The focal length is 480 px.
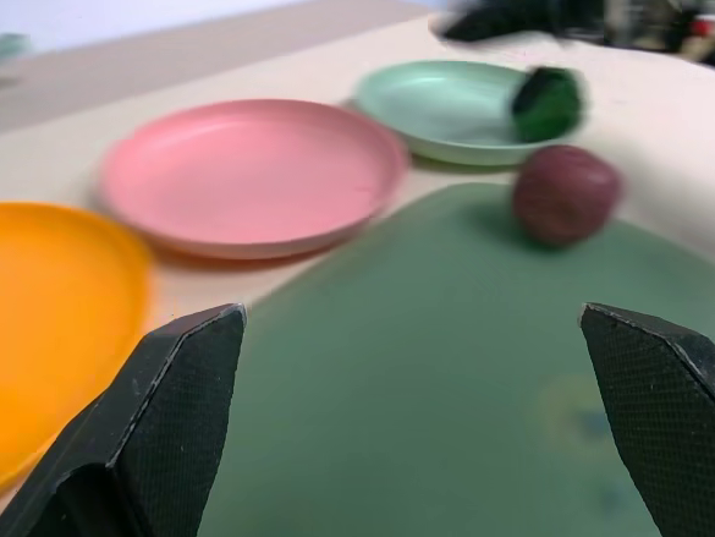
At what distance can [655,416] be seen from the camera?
7.5cm

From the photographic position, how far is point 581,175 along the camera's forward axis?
0.258 m

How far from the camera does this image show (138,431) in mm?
61

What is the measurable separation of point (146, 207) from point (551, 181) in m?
0.241

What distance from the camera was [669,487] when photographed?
2.81 inches

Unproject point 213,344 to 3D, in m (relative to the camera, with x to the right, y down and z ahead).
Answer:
(-0.025, 0.013, 0.084)

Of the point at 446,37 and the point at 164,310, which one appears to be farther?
the point at 446,37

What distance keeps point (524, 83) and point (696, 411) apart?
38.8cm

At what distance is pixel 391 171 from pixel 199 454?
0.282m

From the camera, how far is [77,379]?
0.208 meters

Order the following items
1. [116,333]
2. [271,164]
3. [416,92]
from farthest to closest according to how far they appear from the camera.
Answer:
[416,92] → [271,164] → [116,333]

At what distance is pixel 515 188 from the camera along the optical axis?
0.918 ft

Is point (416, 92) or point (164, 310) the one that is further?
point (416, 92)

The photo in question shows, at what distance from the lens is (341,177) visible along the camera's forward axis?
0.349 meters

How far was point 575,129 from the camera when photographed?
39.4 centimetres

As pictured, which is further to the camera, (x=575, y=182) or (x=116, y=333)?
(x=575, y=182)

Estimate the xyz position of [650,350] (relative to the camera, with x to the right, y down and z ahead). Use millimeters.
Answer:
(48, 13, 77)

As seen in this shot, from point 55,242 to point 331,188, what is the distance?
0.170 metres

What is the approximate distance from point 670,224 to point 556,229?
11.0 centimetres

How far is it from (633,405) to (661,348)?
0.013 metres

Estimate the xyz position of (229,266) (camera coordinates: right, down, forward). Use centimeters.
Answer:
(-7.2, -0.1, 27.5)

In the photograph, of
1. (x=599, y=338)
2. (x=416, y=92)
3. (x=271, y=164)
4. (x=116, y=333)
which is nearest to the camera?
(x=599, y=338)

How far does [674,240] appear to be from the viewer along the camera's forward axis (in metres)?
0.303
